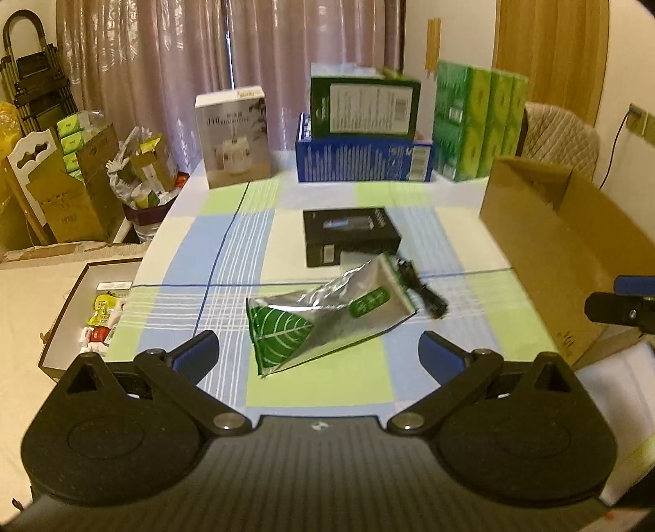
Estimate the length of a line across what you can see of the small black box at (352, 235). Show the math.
True size ≈ 12.6 cm
Edge pixels: (305, 239), (397, 232)
Size in pixels = √((397 − 305)² + (239 − 232)²) = 92 px
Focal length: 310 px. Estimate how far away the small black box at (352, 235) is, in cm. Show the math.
Distance = focal length × true size ÷ size in pixels = 310 × 12.6 ÷ 92 = 42.5 cm
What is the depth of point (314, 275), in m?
0.413
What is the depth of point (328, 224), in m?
0.425
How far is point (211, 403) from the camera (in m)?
0.066
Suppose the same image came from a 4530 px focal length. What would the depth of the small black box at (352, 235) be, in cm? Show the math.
Distance = focal length × true size ÷ size in pixels = 4530 × 12.6 ÷ 92 = 620.4 cm
